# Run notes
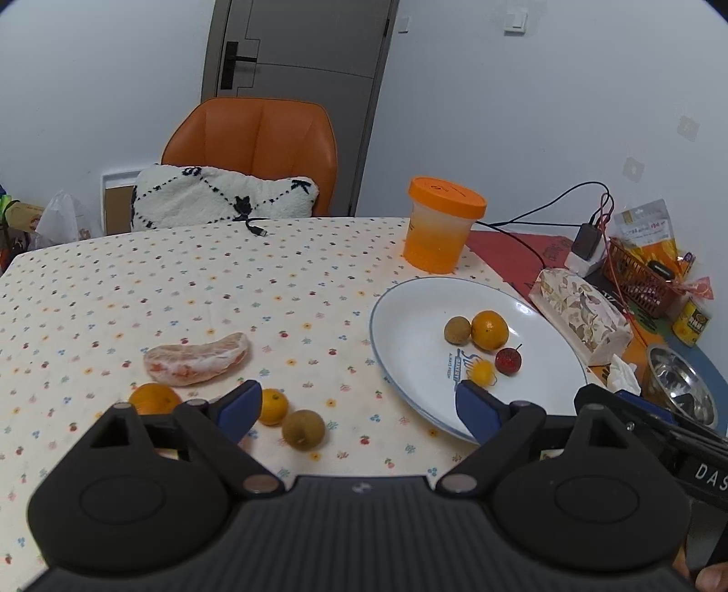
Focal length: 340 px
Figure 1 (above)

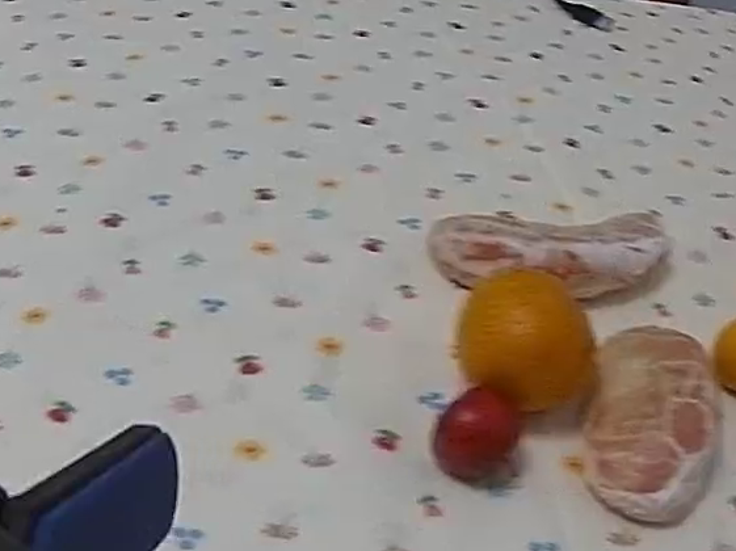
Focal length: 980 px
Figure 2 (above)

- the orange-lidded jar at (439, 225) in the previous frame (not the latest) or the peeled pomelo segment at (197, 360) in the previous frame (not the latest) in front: The peeled pomelo segment
